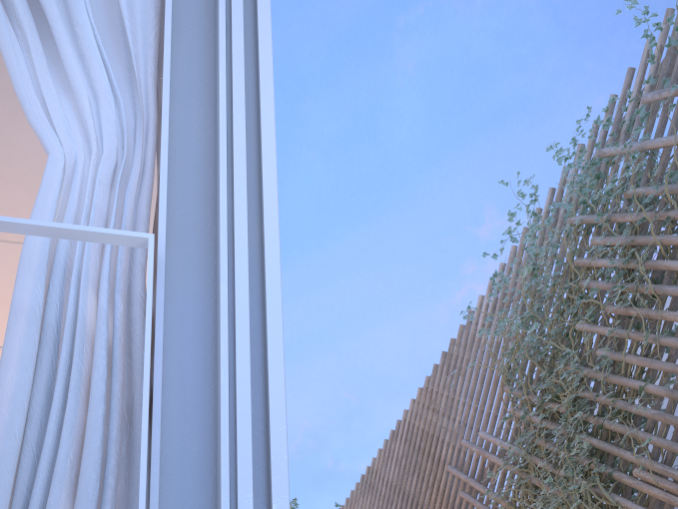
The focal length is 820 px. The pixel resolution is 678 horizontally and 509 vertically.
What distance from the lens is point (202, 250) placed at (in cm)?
127

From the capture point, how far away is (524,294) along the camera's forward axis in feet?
13.2

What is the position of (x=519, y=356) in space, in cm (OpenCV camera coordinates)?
(82, 43, 390)

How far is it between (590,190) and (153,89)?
8.34 feet

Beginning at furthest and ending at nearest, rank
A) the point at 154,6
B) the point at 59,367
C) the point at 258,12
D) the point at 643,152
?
the point at 643,152, the point at 154,6, the point at 258,12, the point at 59,367

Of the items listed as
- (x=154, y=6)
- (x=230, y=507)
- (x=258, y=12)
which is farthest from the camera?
(x=154, y=6)

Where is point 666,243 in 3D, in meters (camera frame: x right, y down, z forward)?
(1.12, -0.03, 3.13)

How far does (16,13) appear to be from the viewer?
62.4 inches

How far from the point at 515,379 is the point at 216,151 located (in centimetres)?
283

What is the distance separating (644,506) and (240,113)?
2.18m

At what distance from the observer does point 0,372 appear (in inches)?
42.8

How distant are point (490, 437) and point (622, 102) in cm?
139

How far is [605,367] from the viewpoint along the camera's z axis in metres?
3.32

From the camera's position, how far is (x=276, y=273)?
3.83ft

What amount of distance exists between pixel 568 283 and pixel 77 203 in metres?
2.66

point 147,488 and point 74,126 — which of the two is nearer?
point 147,488

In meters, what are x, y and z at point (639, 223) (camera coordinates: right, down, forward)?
(1.07, -0.09, 3.29)

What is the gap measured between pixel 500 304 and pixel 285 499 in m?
3.55

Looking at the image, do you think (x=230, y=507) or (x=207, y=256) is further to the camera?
(x=207, y=256)

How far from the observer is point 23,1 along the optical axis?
1.61 meters

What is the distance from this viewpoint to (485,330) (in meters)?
4.45

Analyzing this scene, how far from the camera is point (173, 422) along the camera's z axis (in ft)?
3.45

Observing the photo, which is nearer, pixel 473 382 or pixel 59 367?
pixel 59 367
